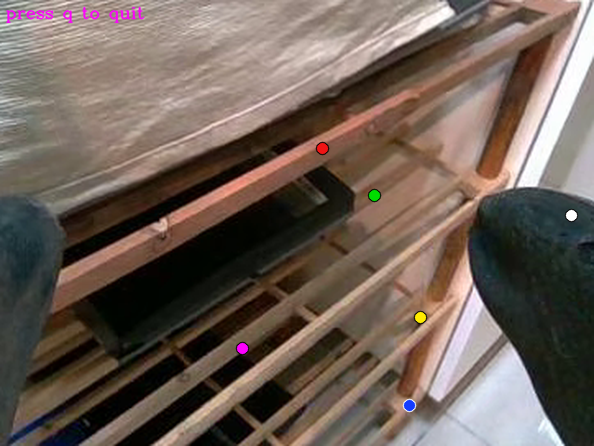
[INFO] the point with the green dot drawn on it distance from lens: 0.68 metres
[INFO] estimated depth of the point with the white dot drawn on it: 0.09 metres
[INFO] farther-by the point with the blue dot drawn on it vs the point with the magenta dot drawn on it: 0.43 metres
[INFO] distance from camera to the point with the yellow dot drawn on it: 0.82 metres
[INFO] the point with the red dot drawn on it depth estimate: 0.37 metres
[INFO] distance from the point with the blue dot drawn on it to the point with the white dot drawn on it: 0.87 metres
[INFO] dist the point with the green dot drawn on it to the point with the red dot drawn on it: 0.32 metres
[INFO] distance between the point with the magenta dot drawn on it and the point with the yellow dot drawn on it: 0.39 metres
